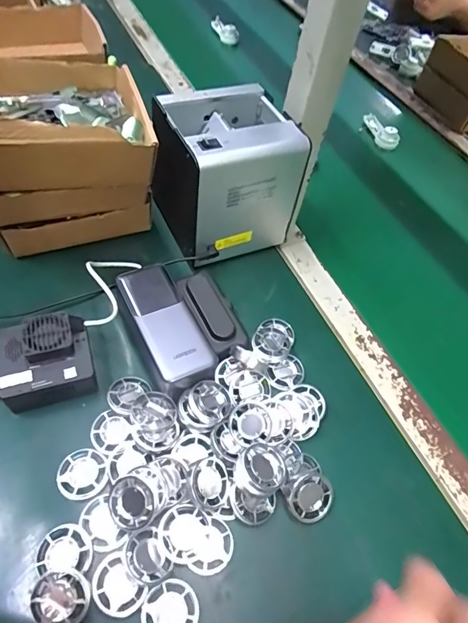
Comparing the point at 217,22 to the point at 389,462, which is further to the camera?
the point at 217,22

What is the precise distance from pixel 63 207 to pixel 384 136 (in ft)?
1.813

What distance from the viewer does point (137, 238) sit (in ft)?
1.699

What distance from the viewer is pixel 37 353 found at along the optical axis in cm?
36.5

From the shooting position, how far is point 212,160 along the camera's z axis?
39.6cm

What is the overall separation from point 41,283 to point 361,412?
359mm

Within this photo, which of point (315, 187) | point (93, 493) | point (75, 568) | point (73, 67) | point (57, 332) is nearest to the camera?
point (75, 568)

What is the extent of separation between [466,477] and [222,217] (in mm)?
346

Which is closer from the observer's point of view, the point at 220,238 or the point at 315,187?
the point at 220,238

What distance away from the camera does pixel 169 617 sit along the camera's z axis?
0.983 ft

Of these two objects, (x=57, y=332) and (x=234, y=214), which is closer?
(x=57, y=332)

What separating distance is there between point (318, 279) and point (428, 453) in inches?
8.76

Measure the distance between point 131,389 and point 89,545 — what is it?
0.129 m

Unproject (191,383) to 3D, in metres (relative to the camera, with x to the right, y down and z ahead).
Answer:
(-0.039, 0.065, 0.383)

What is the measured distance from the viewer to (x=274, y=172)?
1.415ft

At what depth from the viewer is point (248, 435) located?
37.1 centimetres

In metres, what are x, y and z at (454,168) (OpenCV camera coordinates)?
(0.375, -0.244, 0.721)

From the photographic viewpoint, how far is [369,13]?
1.031 meters

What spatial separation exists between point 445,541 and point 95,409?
32.5 cm

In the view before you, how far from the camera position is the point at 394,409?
427 millimetres

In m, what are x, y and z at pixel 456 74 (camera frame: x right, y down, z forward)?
(0.390, -0.416, 0.742)

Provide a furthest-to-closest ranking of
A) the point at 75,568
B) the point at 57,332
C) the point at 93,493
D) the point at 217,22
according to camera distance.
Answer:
1. the point at 217,22
2. the point at 57,332
3. the point at 93,493
4. the point at 75,568

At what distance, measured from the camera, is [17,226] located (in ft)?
1.426
